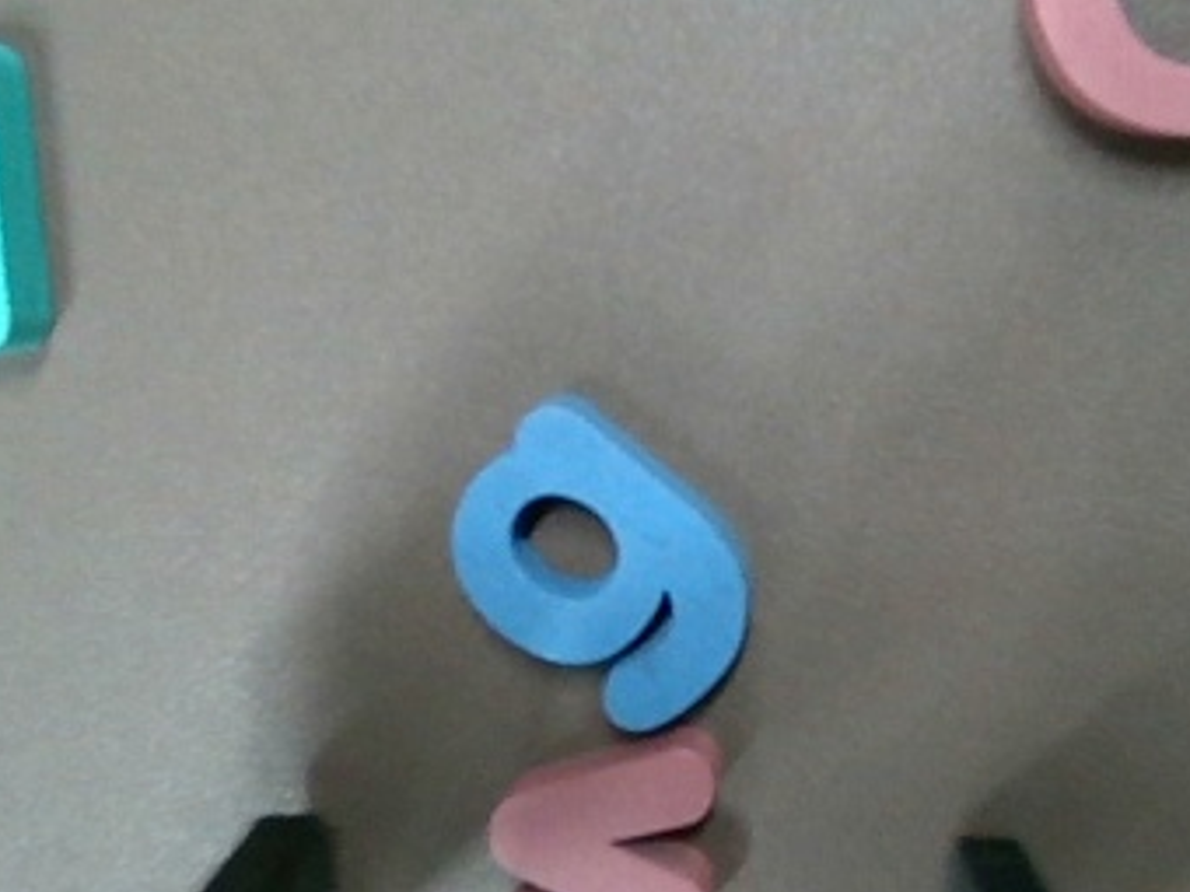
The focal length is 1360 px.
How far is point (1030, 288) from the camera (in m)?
0.14
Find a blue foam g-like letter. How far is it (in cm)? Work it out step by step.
Position in the image: (666, 613)
Edges: (486, 470), (729, 670)
Size in pixels = sqrt((729 - 486)**2 + (670 - 470)**2) = 315 px
Physical size ~ 3.3 cm
Depth = focal length * physical size / size in pixels = 1360 * 3.3 / 315 = 14.2 cm
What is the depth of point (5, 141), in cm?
14.4
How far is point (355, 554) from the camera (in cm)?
15.1
